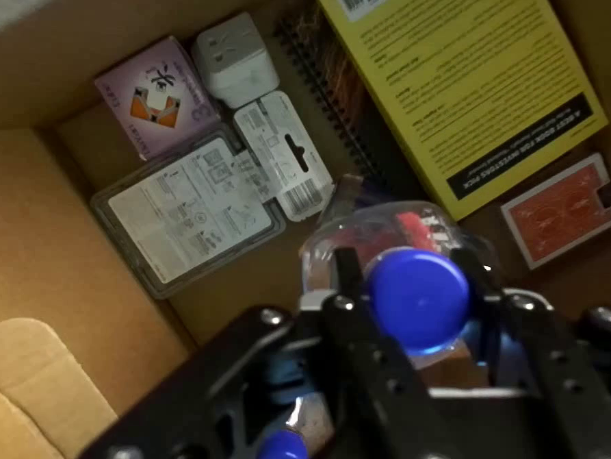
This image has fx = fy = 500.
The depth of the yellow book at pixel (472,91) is 37.3 cm.
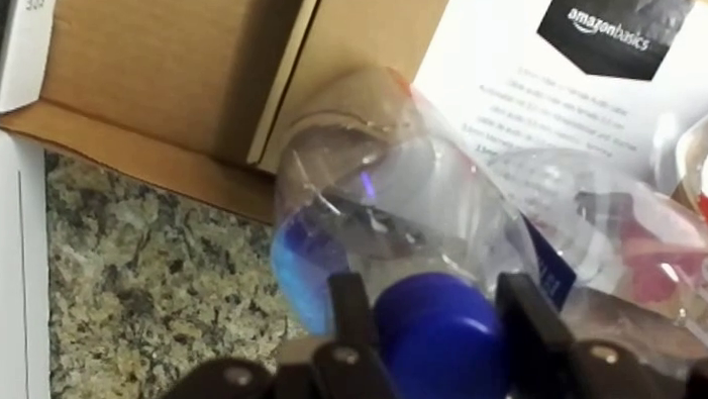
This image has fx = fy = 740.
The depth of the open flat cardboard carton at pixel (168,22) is 31.9 cm.
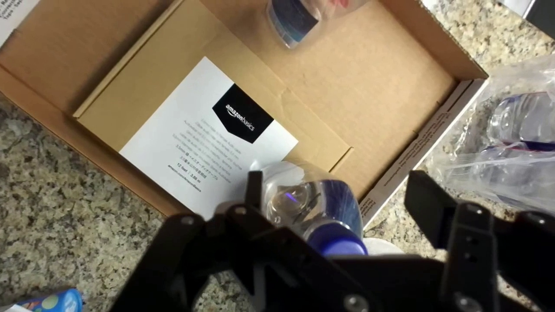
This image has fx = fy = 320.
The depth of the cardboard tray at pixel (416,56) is 36.8 cm.
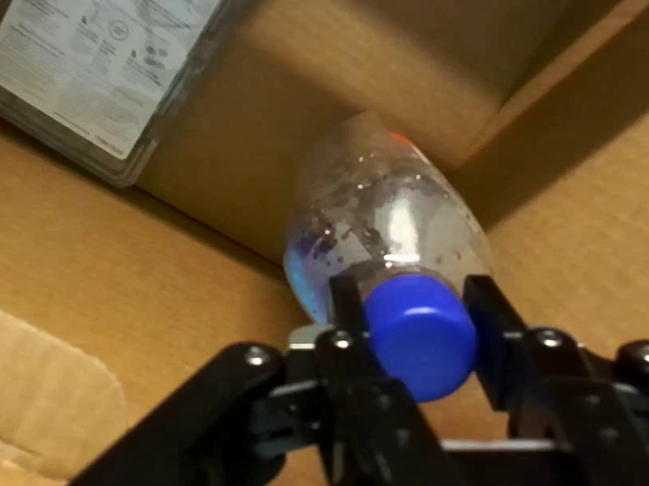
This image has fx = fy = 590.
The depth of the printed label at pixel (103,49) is 29.0 cm.
